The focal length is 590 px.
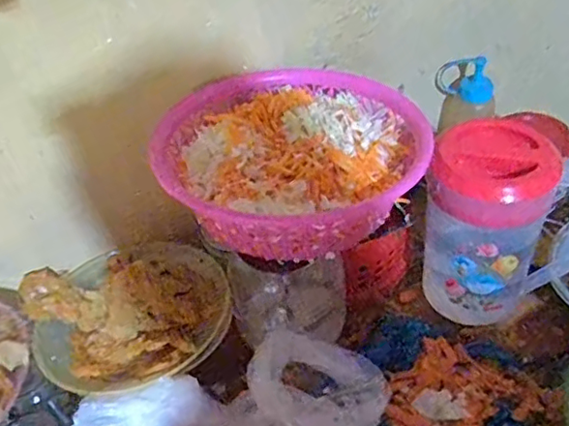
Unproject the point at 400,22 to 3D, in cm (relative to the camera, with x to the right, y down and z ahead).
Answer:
(14.4, -23.6, 73.1)

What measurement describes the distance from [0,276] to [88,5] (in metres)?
0.362

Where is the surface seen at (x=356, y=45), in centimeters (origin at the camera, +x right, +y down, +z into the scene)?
(8.7, -20.0, 70.7)

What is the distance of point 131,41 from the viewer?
0.601m

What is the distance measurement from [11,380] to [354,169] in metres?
0.379

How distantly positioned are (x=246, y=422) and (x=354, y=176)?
0.981 ft

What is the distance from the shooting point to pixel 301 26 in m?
0.669

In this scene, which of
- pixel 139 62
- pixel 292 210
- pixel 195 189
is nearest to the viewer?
pixel 292 210

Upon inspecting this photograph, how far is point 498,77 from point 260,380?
45.14 inches

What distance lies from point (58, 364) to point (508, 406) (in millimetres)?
487

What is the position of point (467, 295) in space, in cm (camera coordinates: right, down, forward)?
(21.0, 9.5, 67.4)

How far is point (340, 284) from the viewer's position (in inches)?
27.57

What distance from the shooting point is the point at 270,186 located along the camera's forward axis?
0.520m

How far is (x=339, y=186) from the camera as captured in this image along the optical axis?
537mm

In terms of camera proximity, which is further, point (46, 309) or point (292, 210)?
point (46, 309)

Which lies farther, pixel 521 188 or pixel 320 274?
pixel 320 274

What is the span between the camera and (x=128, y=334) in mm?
628

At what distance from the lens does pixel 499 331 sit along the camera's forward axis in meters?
0.702

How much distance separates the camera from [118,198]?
0.699 m

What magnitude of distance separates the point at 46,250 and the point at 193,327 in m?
0.233

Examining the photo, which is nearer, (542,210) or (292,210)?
(292,210)

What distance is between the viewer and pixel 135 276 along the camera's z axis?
25.55 inches

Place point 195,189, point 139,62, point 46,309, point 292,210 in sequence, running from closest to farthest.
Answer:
point 292,210
point 195,189
point 139,62
point 46,309
